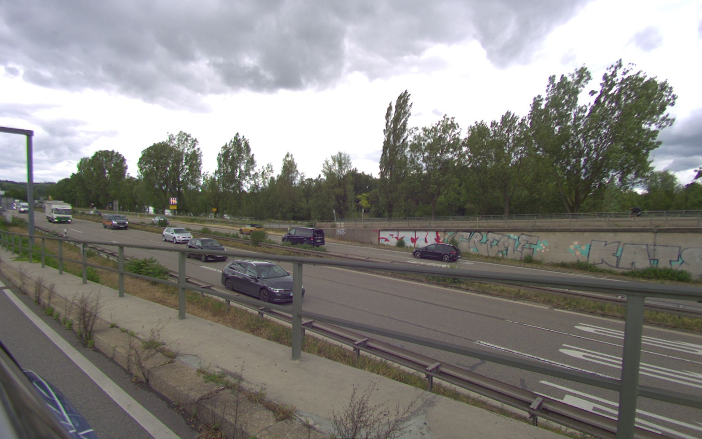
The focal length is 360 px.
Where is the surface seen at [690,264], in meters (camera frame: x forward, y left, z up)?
(24.38, -23.06, -3.00)

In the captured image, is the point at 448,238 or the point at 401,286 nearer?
the point at 401,286

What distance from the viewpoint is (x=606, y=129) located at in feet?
120

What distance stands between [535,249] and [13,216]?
224 ft

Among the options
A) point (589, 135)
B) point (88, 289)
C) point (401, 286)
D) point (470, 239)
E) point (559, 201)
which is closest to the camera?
point (88, 289)

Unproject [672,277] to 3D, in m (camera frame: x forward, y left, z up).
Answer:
(24.74, -22.21, -3.88)

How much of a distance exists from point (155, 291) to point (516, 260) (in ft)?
91.6

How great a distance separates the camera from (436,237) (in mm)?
36745

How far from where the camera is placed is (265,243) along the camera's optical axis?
3174 cm

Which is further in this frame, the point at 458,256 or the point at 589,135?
the point at 589,135

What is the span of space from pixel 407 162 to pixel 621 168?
23.2 metres

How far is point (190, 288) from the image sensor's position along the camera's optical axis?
17.1 meters

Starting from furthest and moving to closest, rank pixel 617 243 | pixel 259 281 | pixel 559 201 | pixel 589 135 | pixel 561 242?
pixel 559 201 > pixel 589 135 > pixel 561 242 > pixel 617 243 > pixel 259 281

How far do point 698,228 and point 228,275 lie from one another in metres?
29.5

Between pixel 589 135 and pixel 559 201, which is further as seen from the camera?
pixel 559 201

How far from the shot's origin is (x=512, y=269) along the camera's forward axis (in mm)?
27581

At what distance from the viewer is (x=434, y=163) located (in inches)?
1708

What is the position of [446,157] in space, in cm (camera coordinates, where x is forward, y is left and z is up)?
(4452, -1236, 726)

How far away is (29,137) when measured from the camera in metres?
23.3

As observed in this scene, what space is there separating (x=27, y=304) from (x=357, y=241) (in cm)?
3733

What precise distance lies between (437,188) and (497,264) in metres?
14.1

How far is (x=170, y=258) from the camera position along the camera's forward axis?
86.6 feet

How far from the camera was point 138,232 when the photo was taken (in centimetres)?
4892
